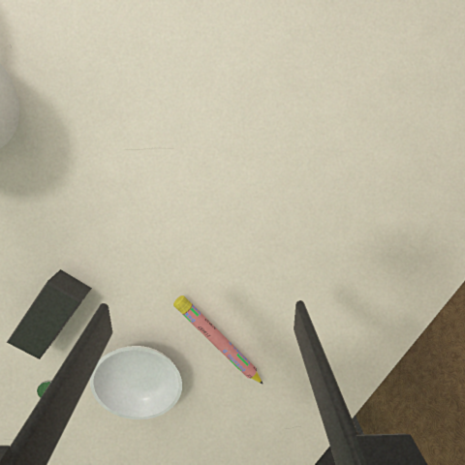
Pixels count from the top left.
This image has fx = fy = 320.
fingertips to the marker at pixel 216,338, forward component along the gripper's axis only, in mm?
99 millimeters

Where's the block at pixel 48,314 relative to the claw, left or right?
left

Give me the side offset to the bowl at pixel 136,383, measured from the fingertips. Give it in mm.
left 73 millimeters

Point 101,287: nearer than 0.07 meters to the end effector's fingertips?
nope

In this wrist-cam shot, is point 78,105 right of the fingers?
nope

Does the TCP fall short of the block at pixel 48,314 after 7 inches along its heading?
nope

